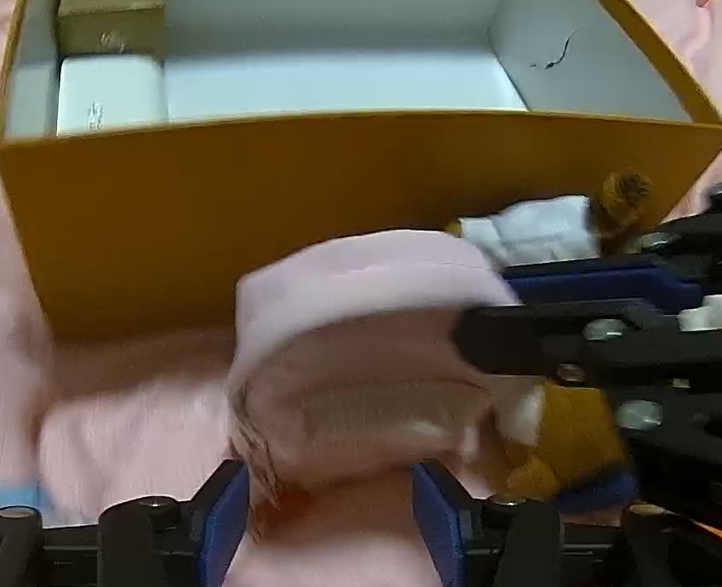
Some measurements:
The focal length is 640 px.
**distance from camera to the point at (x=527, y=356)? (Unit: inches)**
5.7 in.

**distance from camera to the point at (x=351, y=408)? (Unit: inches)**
7.2 in.

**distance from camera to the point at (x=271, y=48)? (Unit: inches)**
15.3 in.

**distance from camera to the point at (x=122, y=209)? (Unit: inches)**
7.8 in.

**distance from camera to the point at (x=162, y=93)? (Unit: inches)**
13.1 in.

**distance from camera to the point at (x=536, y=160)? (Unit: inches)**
9.3 in.

